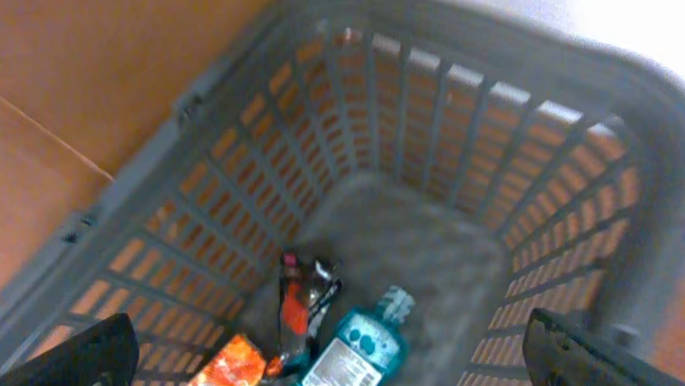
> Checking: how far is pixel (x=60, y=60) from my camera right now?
Roughly 320 mm from the viewpoint.
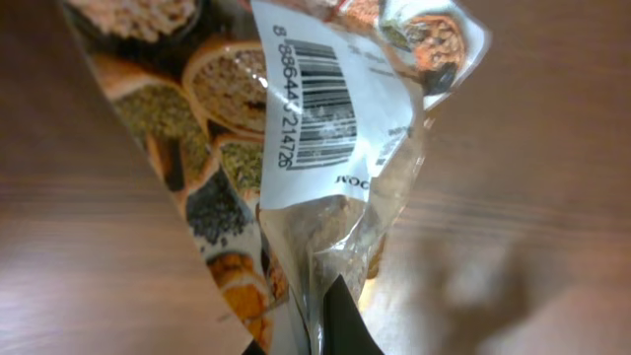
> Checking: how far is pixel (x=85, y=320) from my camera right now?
Roughly 268 mm from the viewpoint.
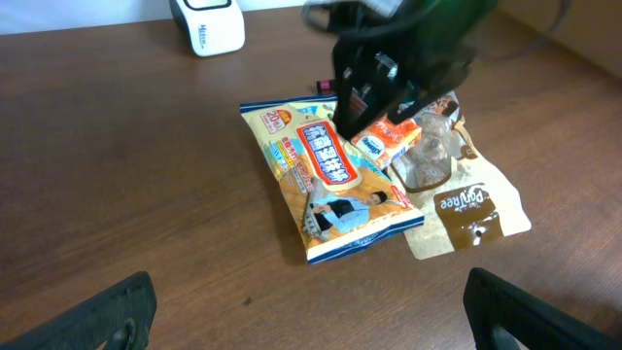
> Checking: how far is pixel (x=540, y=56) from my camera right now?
Roughly 721 mm from the viewpoint.
